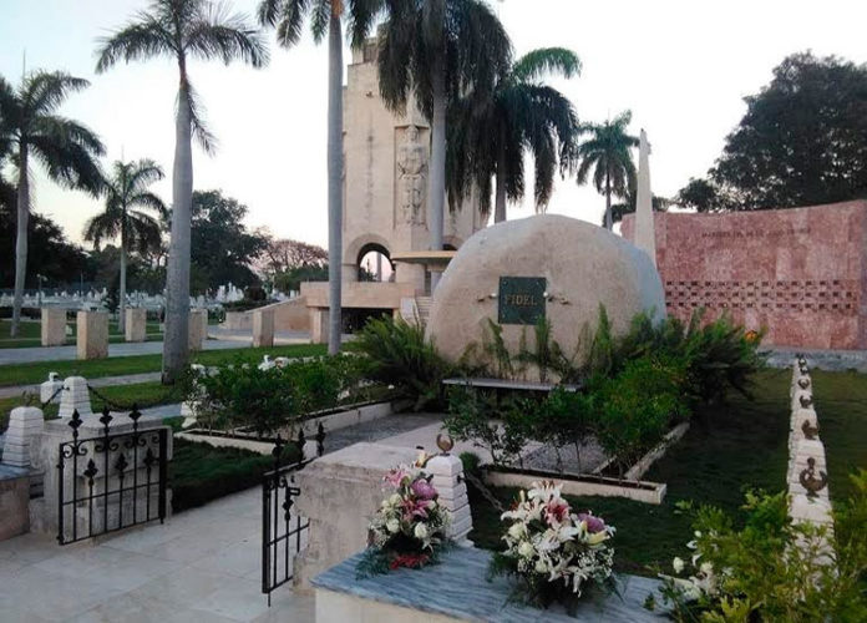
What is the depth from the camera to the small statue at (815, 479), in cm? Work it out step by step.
Edges: (813, 457), (813, 497)
Physical size across the line of sight: about 17.9 cm
Size in the image = 497 - 457 = 40 px
Focal length: about 680 px
Distance = focal length * physical size / size in the image = 680 * 17.9 / 40 = 304.3 cm
